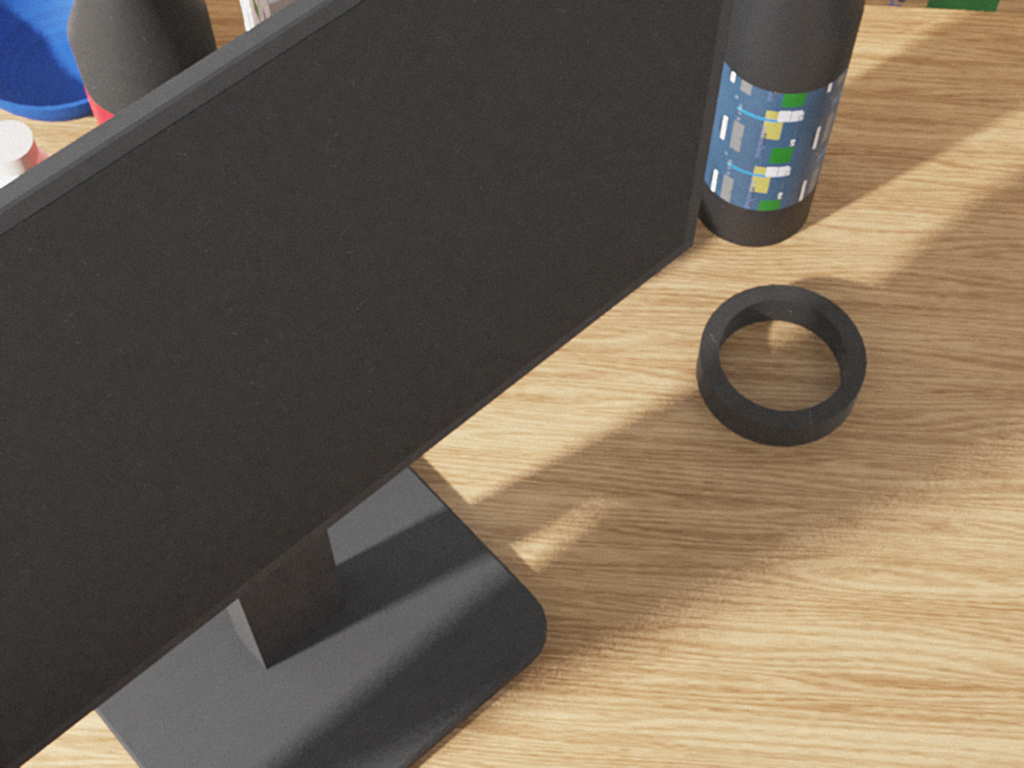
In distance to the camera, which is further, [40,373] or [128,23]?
[128,23]

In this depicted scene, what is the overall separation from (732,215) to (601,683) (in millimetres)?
305

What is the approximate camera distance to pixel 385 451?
2.515 ft

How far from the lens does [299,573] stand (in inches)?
32.32

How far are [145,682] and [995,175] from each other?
24.28 inches

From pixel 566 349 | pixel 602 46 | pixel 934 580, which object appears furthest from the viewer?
pixel 566 349

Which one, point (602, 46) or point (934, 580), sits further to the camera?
point (934, 580)

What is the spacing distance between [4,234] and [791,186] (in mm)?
596

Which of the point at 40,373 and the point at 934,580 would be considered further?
the point at 934,580

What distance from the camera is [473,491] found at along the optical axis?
0.943m

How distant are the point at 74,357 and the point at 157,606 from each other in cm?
20.1

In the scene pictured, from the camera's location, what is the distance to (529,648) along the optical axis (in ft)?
2.905

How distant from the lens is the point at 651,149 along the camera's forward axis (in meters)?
0.743

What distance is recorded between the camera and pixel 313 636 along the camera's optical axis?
2.917 ft

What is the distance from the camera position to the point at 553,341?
0.818 m

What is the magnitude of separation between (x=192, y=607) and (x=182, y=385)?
0.171m

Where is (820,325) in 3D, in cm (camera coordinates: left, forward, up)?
(-18.7, 98.4, 3.5)

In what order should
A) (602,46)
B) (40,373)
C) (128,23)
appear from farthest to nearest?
(128,23) > (602,46) > (40,373)

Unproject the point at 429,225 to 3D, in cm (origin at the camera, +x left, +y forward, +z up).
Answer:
(3.3, 64.7, 6.3)

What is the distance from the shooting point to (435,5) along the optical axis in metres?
0.546

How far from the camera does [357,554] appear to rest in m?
0.913

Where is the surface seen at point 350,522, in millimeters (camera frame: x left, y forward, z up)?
(92, 922, -79)

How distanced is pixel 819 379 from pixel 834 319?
0.037 m
